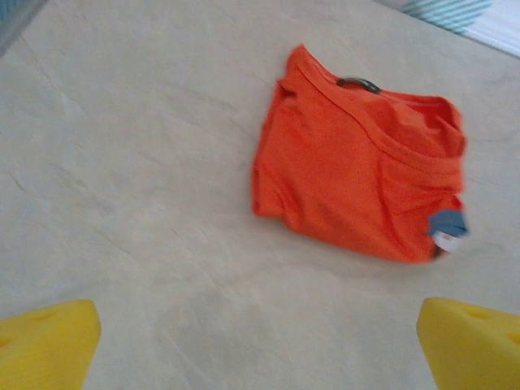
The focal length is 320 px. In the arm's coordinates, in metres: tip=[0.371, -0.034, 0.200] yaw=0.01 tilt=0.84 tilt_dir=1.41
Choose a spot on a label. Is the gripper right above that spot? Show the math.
Label: pixel (448, 227)
Going straight down, the gripper lands at: (215, 318)
Gap right in the picture ≈ 0.192 m
Gap up in the picture ≈ 0.071 m
Picture right, in the arm's axes = (cos(yaw), sin(yaw)) = (cos(0.01), sin(0.01)) = (1.000, 0.010)
Picture up, in the arm's axes = (-sin(yaw), cos(yaw)) = (-0.010, 1.000)
Move = gap right × picture right + gap up × picture up = 0.192 × (1.000, 0.010) + 0.071 × (-0.010, 1.000) = (0.191, 0.073) m
Goal = tip + move = (0.371, -0.034) + (0.191, 0.073) = (0.562, 0.039) m
Distance to move = √(0.191² + 0.073²) = 0.204 m
Lined up (within 0.02 m)? 0.204 ≥ 0.02, so no
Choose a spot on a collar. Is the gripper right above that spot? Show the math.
Collar: pixel (360, 119)
Going straight down, the gripper lands at: (215, 318)
Gap right in the picture ≈ 0.120 m
Gap up in the picture ≈ 0.167 m
Picture right, in the arm's axes = (cos(yaw), sin(yaw)) = (cos(0.01), sin(0.01)) = (1.000, 0.010)
Picture up, in the arm's axes = (-sin(yaw), cos(yaw)) = (-0.010, 1.000)
Move = gap right × picture right + gap up × picture up = 0.120 × (1.000, 0.010) + 0.167 × (-0.010, 1.000) = (0.118, 0.168) m
Goal = tip + move = (0.371, -0.034) + (0.118, 0.168) = (0.489, 0.134) m
Distance to move = √(0.118² + 0.168²) = 0.205 m
Lined up (within 0.02 m)? 0.205 ≥ 0.02, so no
